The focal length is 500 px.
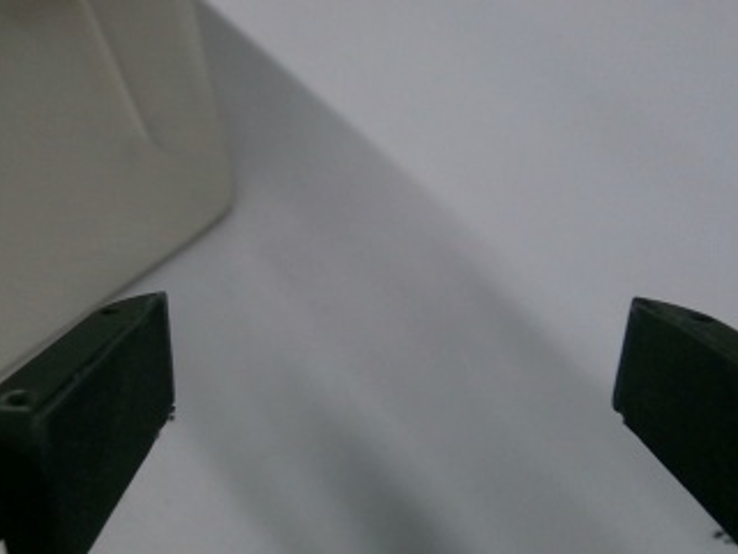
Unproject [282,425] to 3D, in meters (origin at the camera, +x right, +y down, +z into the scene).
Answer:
(-0.029, 0.050, 0.168)

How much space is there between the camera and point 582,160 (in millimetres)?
225

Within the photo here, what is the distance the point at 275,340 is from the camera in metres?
0.180

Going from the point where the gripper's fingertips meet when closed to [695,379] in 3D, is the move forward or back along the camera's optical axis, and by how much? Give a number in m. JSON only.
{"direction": "back", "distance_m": 0.034}

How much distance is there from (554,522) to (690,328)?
10.8cm

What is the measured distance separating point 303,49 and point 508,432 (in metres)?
0.194

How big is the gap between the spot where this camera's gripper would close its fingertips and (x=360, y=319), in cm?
7.4

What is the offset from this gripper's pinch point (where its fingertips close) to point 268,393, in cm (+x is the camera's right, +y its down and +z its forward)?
(-3.8, 3.2, 5.9)

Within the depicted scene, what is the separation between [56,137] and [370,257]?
0.372 ft

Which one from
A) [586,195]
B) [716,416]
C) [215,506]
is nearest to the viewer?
[716,416]

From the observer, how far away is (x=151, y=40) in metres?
0.118

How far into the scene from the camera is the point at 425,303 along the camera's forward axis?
0.191 metres

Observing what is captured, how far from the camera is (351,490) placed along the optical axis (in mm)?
161

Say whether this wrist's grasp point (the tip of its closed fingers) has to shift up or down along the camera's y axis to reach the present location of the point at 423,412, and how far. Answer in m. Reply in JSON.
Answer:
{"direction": "down", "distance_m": 0.038}

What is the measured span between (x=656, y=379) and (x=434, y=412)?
9.7 cm

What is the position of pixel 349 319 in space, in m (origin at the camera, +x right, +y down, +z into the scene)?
(-0.008, 0.016, 0.185)

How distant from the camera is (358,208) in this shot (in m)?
0.206

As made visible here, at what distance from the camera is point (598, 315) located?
19.4cm

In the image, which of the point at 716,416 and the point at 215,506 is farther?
the point at 215,506

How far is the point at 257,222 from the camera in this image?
0.652 feet

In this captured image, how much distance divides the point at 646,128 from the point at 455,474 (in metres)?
0.180

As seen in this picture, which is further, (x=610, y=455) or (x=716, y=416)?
(x=610, y=455)

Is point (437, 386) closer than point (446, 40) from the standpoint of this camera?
Yes

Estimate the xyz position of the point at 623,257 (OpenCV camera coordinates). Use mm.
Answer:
(102, -8, 206)

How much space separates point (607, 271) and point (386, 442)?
111mm

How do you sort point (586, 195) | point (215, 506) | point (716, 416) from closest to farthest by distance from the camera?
point (716, 416), point (215, 506), point (586, 195)

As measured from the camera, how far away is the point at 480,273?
198mm
